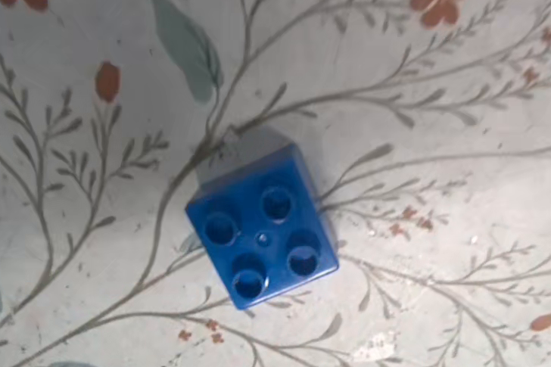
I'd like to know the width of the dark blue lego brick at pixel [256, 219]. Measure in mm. 31 mm, roughly.
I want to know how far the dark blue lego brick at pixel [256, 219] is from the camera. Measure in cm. It's 13.2 cm away.
